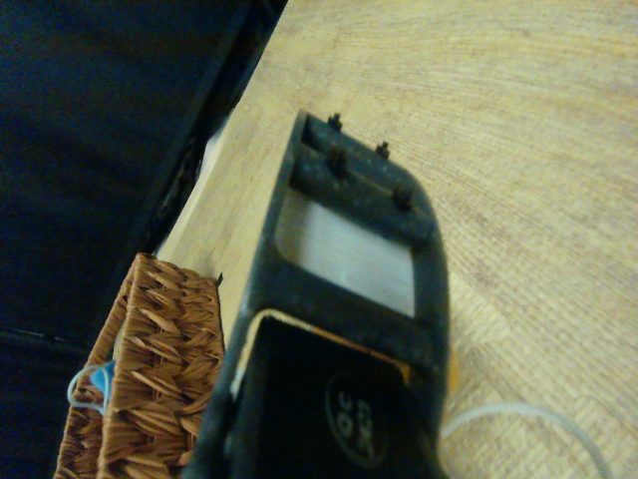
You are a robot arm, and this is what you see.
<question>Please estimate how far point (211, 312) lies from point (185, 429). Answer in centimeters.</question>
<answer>Somewhere around 11.2 cm.</answer>
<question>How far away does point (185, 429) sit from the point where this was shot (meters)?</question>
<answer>It's about 0.210 m away.</answer>
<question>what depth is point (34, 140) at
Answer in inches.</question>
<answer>Its depth is about 19.0 in.</answer>
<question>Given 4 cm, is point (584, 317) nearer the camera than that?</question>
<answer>No.</answer>
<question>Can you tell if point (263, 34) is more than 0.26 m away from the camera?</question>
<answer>Yes.</answer>
